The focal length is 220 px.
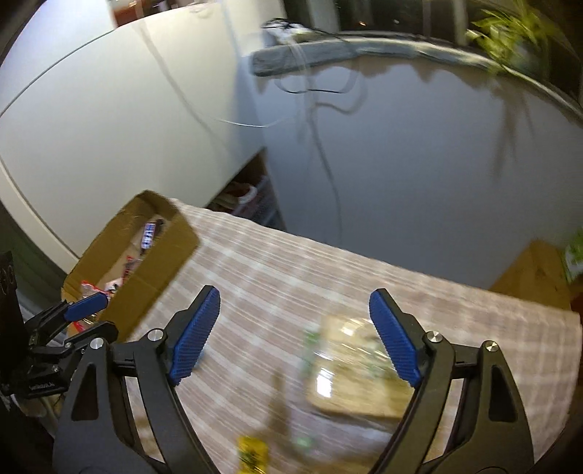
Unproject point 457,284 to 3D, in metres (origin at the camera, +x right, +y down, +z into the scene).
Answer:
(0.180, 0.059, 0.190)

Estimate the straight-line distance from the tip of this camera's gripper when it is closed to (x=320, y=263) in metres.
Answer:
0.12

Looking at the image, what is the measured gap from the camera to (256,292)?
0.24 m

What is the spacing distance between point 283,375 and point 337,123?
0.56m

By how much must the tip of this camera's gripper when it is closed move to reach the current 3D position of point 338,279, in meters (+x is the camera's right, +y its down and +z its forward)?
(0.048, 0.015, 0.103)

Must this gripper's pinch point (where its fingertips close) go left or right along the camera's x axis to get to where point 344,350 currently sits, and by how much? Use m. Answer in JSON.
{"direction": "right", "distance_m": 0.038}

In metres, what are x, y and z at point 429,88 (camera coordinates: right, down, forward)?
(0.296, -0.306, 0.343)

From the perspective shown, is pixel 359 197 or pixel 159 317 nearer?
pixel 159 317

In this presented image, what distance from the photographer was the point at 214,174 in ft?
1.88

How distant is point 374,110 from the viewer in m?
0.46

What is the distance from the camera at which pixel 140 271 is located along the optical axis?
8.89 inches

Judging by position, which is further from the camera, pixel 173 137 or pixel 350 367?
pixel 173 137

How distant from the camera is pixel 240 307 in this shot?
0.766 feet

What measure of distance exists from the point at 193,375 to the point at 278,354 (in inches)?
3.94

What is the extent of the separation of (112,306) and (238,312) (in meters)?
0.16

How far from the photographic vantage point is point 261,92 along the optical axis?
0.56 meters

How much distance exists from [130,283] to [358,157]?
0.59 metres

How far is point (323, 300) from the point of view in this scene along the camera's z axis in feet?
0.72

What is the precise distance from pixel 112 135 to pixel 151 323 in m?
0.35

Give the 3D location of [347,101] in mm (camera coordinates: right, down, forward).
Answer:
(137, -317, 475)

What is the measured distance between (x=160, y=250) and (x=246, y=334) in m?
0.15

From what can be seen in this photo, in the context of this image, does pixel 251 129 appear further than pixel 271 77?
Yes

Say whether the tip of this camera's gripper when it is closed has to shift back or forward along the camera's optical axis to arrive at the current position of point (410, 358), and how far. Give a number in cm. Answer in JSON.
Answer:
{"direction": "back", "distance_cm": 6.6}

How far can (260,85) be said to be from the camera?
21.44 inches

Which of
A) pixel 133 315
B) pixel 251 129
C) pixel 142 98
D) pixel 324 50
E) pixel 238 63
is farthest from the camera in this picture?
pixel 251 129

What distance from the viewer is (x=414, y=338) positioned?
0.07 m

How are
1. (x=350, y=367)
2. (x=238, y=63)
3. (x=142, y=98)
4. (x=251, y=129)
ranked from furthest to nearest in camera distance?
(x=251, y=129) > (x=238, y=63) > (x=142, y=98) > (x=350, y=367)
